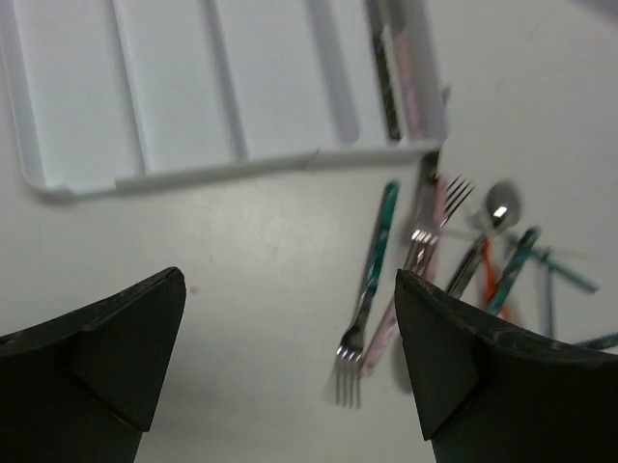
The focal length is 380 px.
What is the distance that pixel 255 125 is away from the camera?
0.361 metres

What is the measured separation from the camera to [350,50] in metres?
0.402

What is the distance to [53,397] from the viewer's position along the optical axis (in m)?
0.072

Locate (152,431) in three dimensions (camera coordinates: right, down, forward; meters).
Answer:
(-0.121, 0.158, 0.303)

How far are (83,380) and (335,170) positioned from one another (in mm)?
324

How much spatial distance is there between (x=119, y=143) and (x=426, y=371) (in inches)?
12.32

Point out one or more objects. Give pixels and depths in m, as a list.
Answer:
- pink-handled knife (407,72): 0.406 m
- pink-handled fork (425,246): 0.386 m
- black-handled knife (388,82): 0.407 m
- teal-handled fork (375,258): 0.368 m
- spoon (500,206): 0.429 m

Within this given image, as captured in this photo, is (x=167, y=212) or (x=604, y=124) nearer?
(x=167, y=212)

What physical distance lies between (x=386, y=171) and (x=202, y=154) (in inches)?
7.36

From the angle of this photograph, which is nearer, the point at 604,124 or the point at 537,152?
the point at 537,152

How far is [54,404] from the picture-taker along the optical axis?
0.073 m

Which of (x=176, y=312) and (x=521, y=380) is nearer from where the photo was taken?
(x=521, y=380)

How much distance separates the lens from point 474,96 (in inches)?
17.65

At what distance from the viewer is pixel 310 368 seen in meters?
0.345

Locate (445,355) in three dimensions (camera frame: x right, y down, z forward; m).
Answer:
(0.036, 0.031, 0.096)

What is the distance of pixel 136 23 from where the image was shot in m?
0.344

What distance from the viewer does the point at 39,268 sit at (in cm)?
29.7

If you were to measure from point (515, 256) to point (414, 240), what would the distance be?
0.123 m
